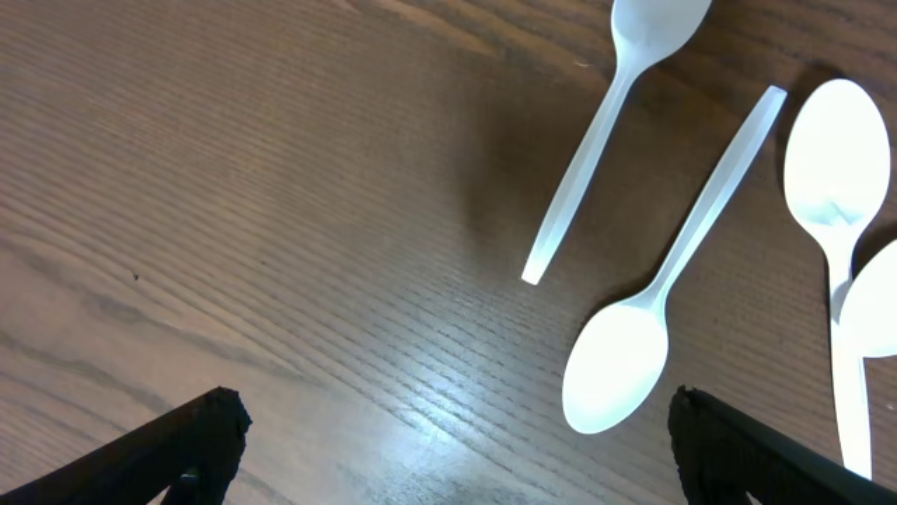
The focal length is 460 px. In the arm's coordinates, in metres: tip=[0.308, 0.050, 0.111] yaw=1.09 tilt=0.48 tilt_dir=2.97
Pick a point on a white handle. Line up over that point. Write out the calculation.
White handle: pixel (580, 170)
Spot straight below the gripper: (490, 325)
Gap right in the image ≈ 0.040 m
Gap up in the image ≈ 0.072 m
Image right, in the arm's axes = (cos(yaw), sin(yaw)) = (cos(1.09), sin(1.09)) = (0.462, 0.887)
Image up, in the arm's axes = (-sin(yaw), cos(yaw)) = (-0.887, 0.462)
Move = gap right * image right + gap up * image up = 0.040 * (0.462, 0.887) + 0.072 * (-0.887, 0.462) = (-0.045, 0.069) m
New position = tip + move = (0.308, 0.050) + (-0.045, 0.069) = (0.263, 0.119) m
Length of the move = sqrt((-0.045)^2 + 0.069^2) = 0.082 m
Already lined up (within 0.02 m)? 0.082 >= 0.02, so no
